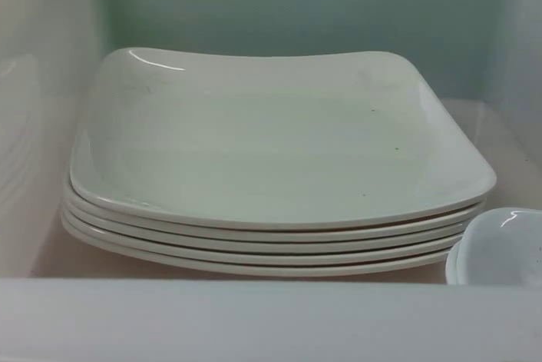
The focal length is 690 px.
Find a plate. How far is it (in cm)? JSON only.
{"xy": [272, 144], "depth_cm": 44.8}
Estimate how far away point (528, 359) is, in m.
0.139
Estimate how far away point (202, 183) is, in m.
0.401
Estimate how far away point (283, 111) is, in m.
0.488
